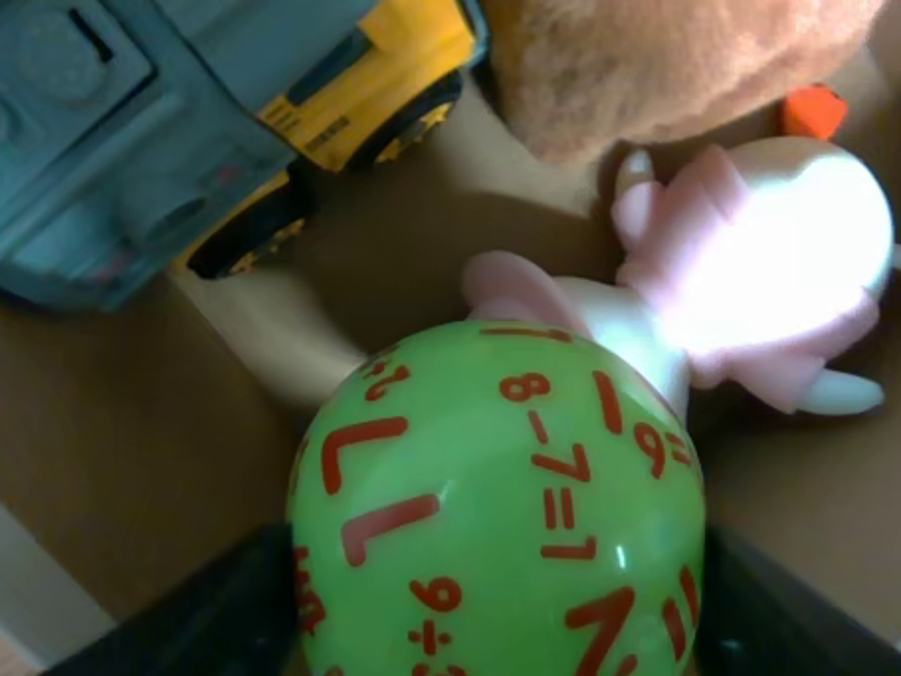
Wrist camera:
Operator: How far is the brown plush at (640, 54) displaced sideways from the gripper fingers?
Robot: Should be 2.6 cm right.
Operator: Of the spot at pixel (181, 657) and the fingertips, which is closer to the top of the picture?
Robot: The fingertips are nearer the top of the picture than the spot at pixel (181, 657).
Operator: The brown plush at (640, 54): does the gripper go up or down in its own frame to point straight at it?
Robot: It's up in the gripper's frame.
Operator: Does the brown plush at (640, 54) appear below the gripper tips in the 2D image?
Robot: No.
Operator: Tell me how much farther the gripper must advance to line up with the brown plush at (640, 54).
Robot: Estimated 4.2 cm.
